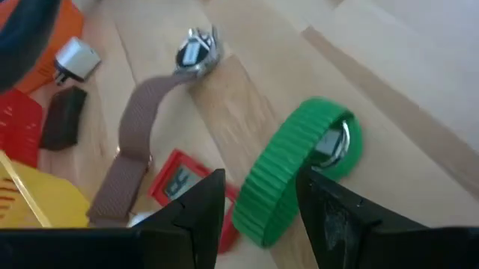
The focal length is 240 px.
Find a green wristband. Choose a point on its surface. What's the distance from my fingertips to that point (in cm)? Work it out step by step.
Where the fingertips would meet: at (263, 179), depth ≈ 11.0 cm
Green wristband: at (265, 212), depth ≈ 10.1 cm
Ahead = object depth - fingertip depth = 10.1 - 11.0 = -0.9 cm
Right of the fingertips ≈ 0.0 cm
Down from the fingertips ≈ 1.2 cm
Straight-line distance = sqrt(ahead^2 + right^2 + down^2) = sqrt((-0.9)^2 + 0.0^2 + 1.2^2) = 1.5 cm
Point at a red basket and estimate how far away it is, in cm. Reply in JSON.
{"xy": [20, 110], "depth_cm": 26.2}
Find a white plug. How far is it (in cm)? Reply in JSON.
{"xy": [77, 59], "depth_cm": 24.8}
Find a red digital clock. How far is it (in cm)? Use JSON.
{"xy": [183, 171], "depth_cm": 15.6}
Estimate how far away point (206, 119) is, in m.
0.17
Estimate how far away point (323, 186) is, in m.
0.08
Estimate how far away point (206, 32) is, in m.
0.21
